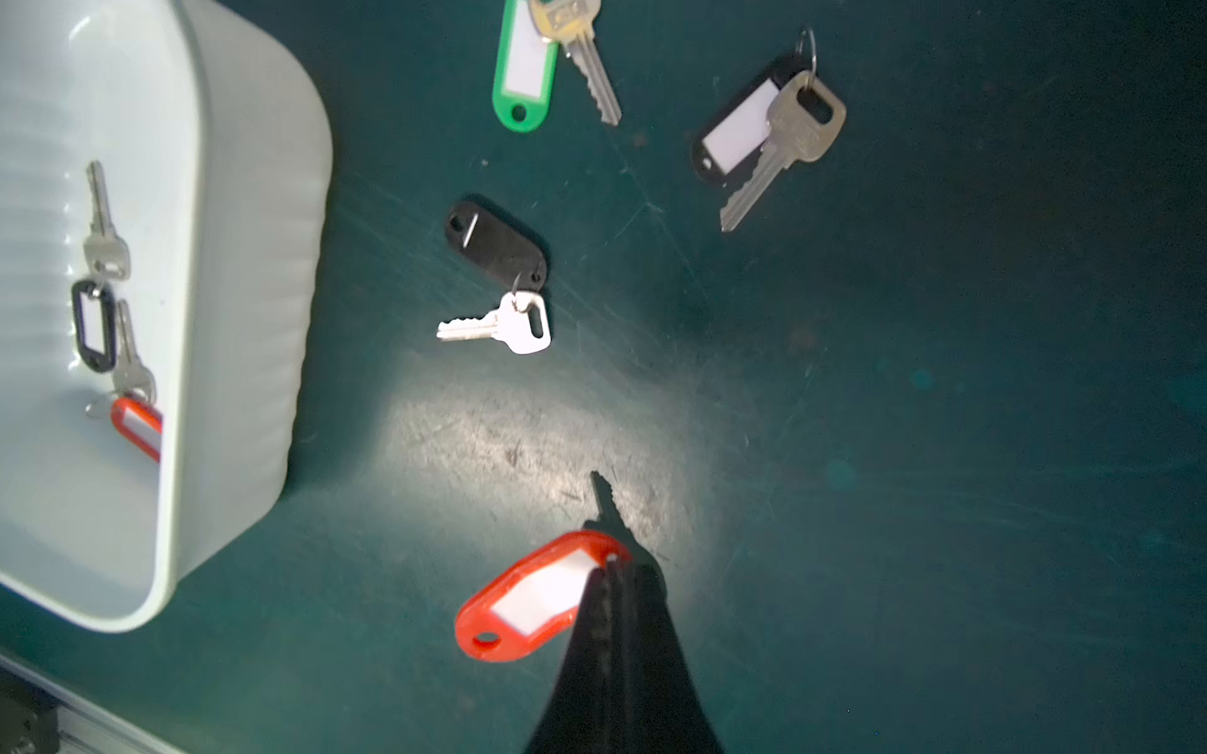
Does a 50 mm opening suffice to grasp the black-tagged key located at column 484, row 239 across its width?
yep
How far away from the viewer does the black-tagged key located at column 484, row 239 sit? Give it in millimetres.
about 175 mm
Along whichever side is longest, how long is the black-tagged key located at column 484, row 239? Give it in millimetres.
about 49 mm
